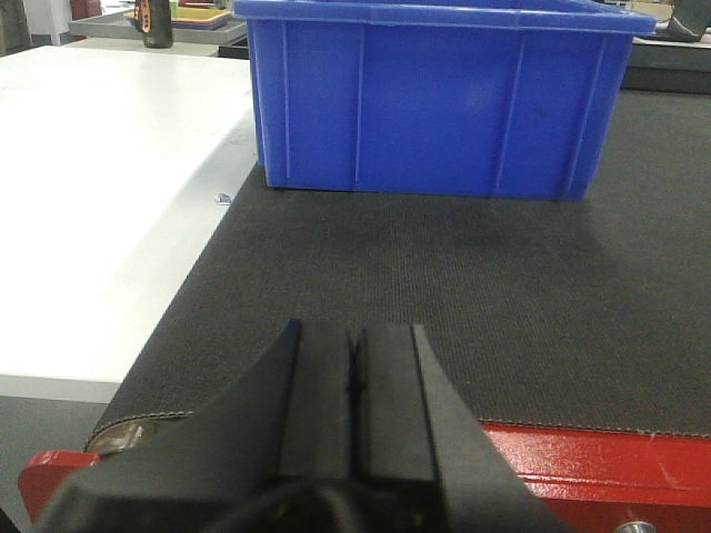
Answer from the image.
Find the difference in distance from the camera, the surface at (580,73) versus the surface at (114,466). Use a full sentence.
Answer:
Relative to the surface at (114,466), the surface at (580,73) is further back by 403 mm.
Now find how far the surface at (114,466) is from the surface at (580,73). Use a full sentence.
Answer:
Between the surface at (580,73) and the surface at (114,466), the distance is 494 mm.
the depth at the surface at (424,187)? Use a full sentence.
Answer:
The photo places the surface at (424,187) at a depth of 529 mm.
